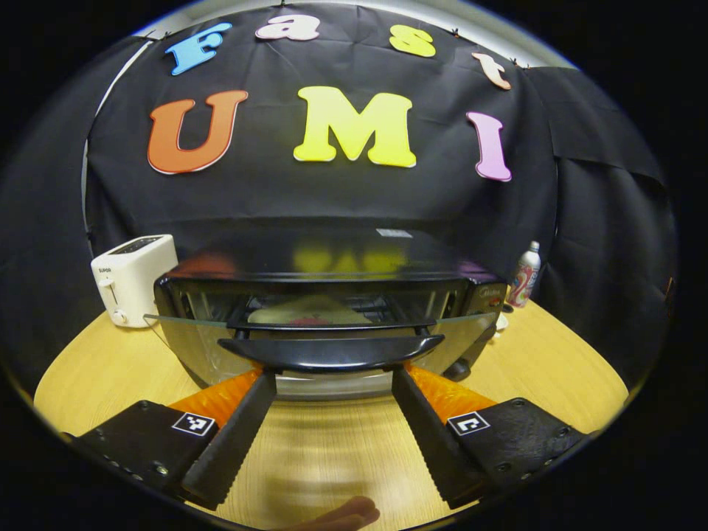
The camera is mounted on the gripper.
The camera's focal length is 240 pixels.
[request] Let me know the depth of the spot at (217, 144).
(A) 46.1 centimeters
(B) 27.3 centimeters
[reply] A
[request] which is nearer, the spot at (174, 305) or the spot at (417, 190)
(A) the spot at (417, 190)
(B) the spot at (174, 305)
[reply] B
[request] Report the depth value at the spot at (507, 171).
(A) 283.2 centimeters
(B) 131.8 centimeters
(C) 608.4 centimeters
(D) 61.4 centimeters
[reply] D
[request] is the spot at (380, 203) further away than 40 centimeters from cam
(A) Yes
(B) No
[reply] A
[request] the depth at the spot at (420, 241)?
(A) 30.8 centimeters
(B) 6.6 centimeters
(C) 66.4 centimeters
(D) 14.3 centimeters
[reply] A
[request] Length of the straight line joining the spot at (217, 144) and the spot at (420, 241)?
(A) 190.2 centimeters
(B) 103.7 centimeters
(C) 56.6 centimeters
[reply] C
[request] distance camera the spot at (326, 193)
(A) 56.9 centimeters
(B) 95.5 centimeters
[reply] A
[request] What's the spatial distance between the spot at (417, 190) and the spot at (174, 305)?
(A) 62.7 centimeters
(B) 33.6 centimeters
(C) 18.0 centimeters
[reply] A
